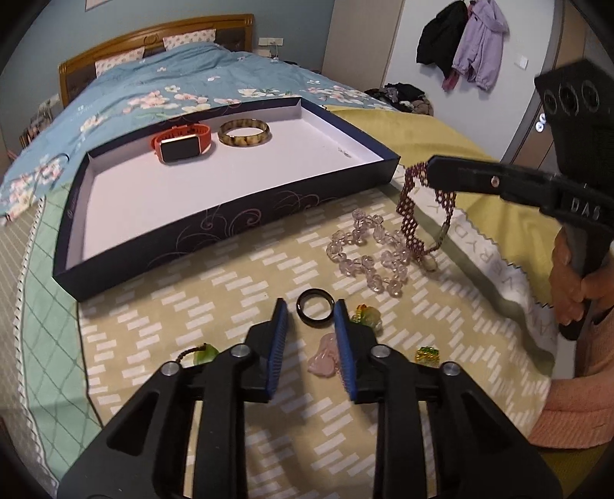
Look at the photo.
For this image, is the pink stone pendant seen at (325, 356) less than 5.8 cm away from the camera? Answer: no
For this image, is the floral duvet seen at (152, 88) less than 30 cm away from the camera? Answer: no
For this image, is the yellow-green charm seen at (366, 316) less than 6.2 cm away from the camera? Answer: no
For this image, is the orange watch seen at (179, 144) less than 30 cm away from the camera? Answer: yes
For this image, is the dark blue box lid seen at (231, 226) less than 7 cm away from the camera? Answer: no
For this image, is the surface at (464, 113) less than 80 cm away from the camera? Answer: no
